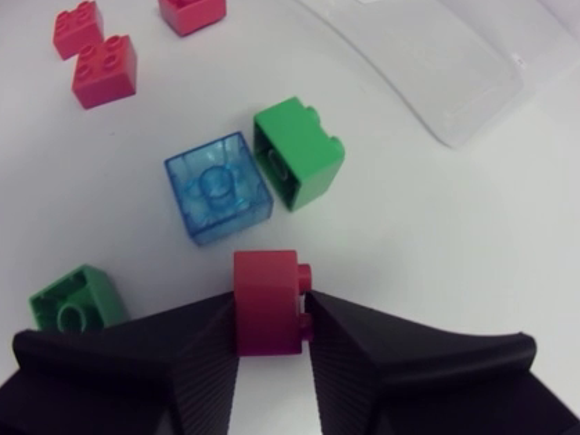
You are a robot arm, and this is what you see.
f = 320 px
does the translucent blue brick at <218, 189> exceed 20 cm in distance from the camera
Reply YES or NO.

NO

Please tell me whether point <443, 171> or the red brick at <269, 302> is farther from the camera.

point <443, 171>

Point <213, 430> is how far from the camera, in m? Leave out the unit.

0.061

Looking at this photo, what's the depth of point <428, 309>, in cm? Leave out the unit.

12.6

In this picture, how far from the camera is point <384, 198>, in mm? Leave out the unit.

140

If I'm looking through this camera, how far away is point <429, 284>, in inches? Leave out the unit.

5.1

